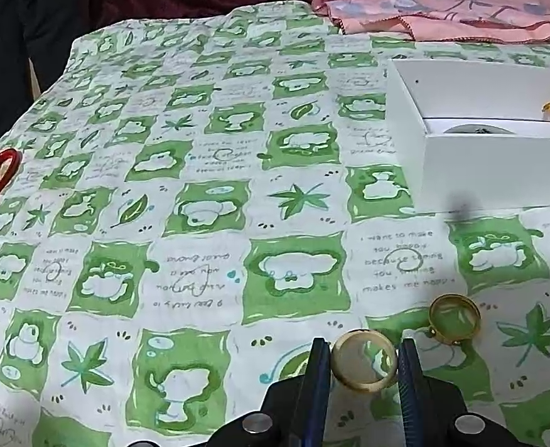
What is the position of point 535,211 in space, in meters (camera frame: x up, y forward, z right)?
(0.008, 0.170, 0.136)

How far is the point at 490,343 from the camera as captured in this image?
0.12 meters

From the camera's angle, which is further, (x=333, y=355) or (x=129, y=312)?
(x=129, y=312)

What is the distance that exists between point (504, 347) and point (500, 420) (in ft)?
0.10

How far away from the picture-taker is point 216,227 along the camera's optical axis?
0.640 ft

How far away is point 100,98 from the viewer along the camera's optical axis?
14.81 inches

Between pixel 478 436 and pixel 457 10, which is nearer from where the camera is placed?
pixel 478 436

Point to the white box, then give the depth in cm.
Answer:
[533,141], 14.6 cm

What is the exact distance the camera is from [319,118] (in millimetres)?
257

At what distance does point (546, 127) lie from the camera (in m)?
0.22

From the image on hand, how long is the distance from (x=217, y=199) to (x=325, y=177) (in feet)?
0.20

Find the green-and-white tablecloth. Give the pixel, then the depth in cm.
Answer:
(213, 229), 19.4 cm

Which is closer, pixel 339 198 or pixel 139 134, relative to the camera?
pixel 339 198

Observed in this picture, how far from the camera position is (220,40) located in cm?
43.2

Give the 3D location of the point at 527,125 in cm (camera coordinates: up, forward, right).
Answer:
(7.5, 22.7, 17.5)

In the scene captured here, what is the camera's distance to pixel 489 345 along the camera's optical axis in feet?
0.41

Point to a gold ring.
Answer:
(365, 364)

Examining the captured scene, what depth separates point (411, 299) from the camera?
0.482 ft

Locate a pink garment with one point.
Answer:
(464, 12)

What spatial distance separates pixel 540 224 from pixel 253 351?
0.15 metres

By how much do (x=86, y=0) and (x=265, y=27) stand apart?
0.37m
